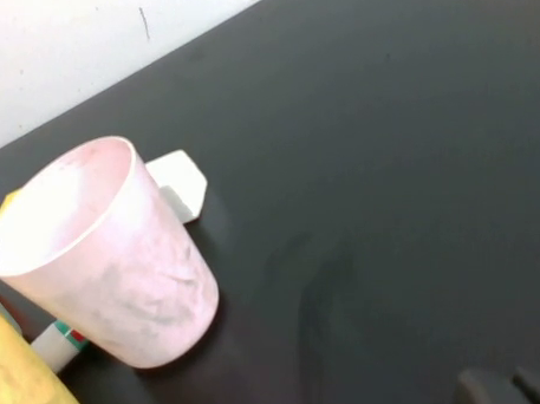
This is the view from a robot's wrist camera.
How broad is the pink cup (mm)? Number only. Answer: 58
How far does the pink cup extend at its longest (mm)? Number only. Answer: 90
